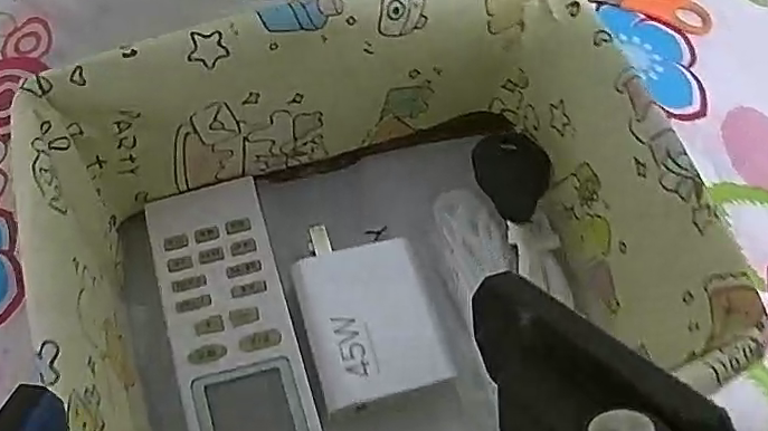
### When pixel columns are numbered from the right, which object has the smaller column index, the white remote or the white charger plug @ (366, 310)?
The white charger plug.

### Which word wrongly describes where the white remote is relative to the white charger plug, left or right?
Right.

